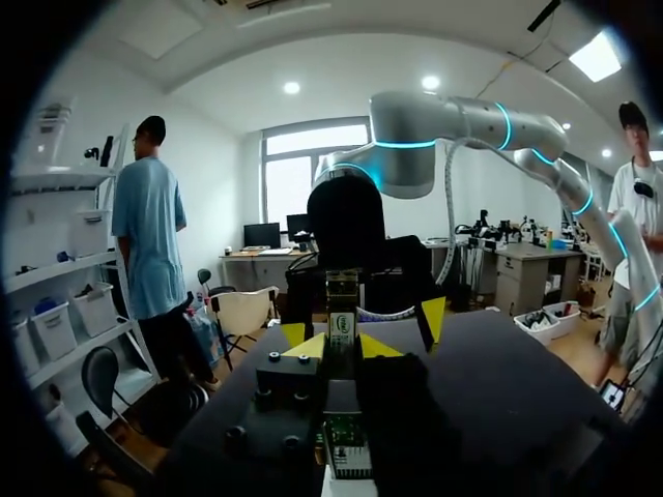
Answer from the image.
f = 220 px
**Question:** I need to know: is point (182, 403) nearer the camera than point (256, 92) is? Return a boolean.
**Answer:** True

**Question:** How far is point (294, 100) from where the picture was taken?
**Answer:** 212.2 cm.

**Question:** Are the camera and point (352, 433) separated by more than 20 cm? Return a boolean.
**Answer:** False

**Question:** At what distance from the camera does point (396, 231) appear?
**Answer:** 284.0 cm.

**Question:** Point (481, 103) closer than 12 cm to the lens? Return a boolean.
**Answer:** False

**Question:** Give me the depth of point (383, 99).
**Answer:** 23.7 cm.

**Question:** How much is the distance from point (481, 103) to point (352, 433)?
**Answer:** 46.4 cm.

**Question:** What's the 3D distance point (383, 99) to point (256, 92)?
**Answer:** 243.1 cm.

